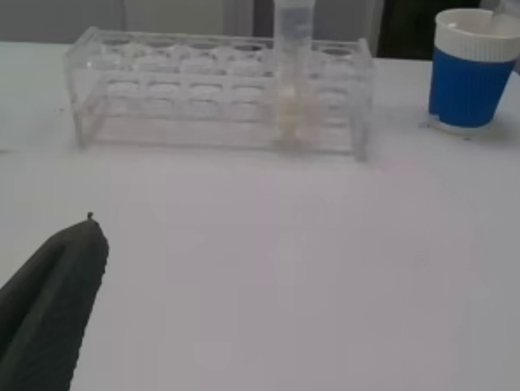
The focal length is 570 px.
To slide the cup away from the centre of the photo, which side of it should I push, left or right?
left
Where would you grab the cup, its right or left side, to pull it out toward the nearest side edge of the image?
right
